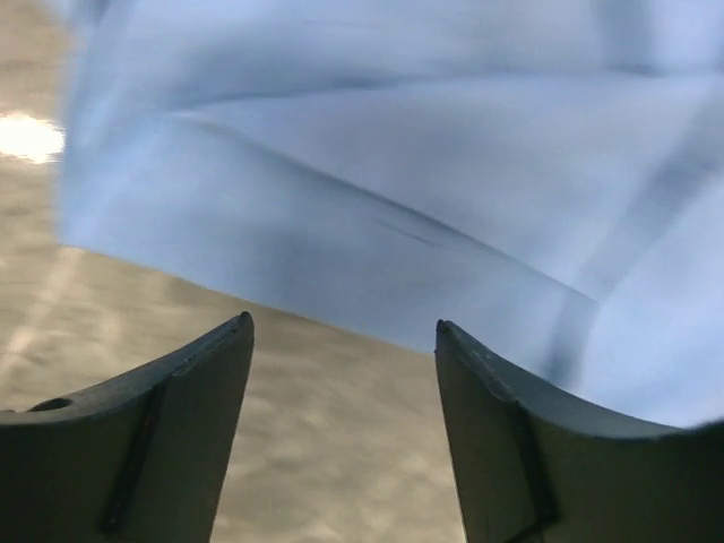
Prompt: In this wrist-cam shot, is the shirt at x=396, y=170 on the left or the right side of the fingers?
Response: right

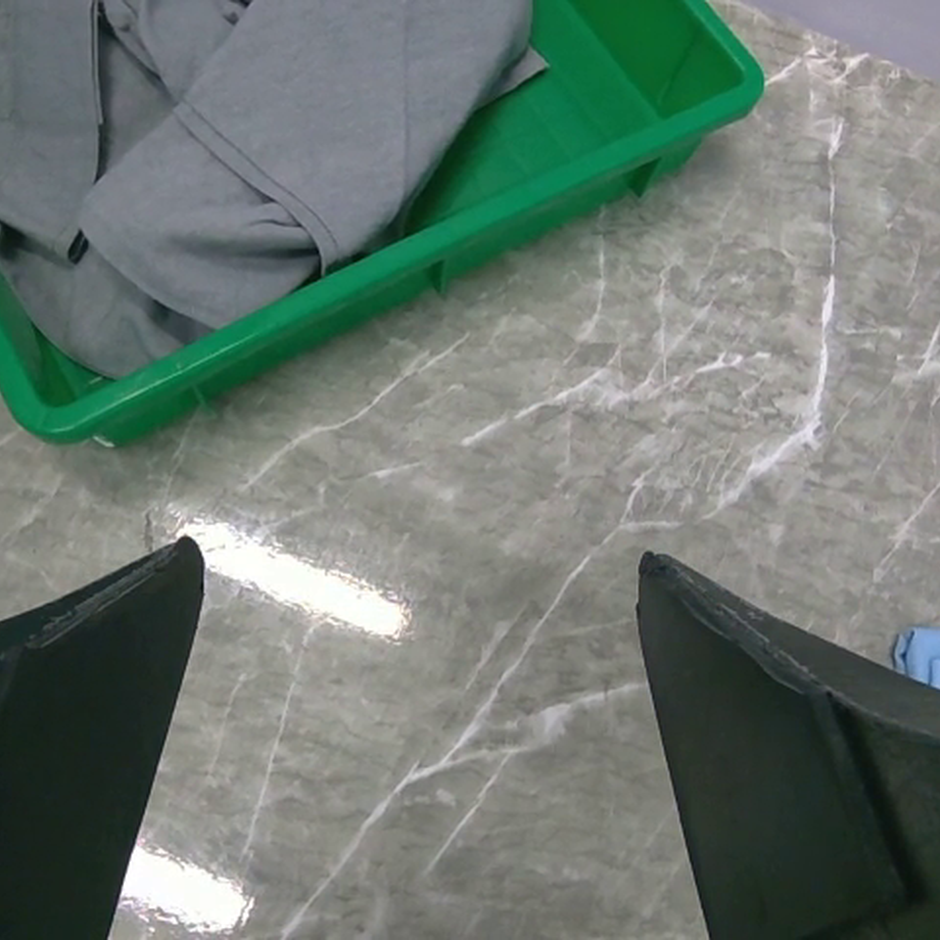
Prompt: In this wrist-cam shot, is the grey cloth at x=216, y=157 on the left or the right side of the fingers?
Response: left

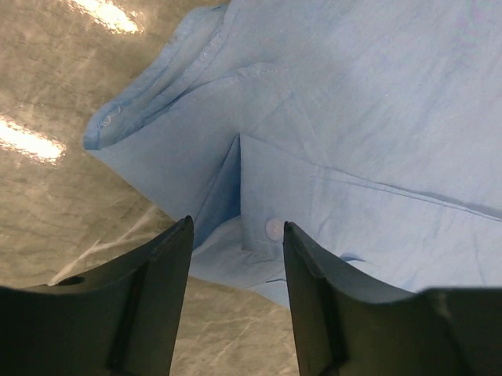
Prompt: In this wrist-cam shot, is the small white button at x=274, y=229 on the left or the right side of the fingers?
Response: right

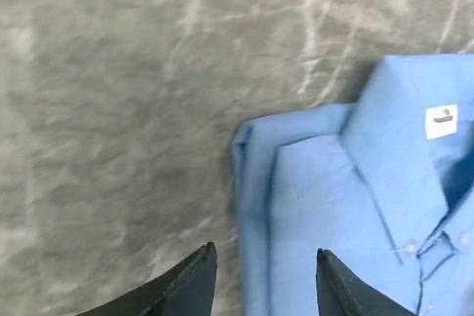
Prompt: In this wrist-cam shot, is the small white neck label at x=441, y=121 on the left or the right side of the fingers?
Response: right

